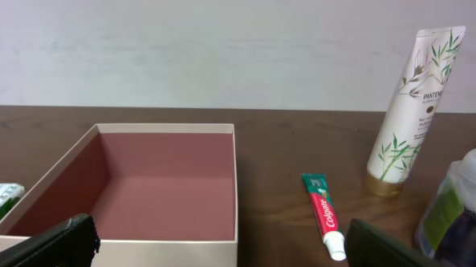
Input: Given the gripper's current pointing direction, how far ahead of the fingertips is the box at pixel (163,184)? Tell me briefly.
Output: That'd be 25 cm.
Input: If I wanted my jaws lined up with the box at pixel (163,184), how far would I slide sideways? Tell me briefly.
Output: About 8 cm to the left.
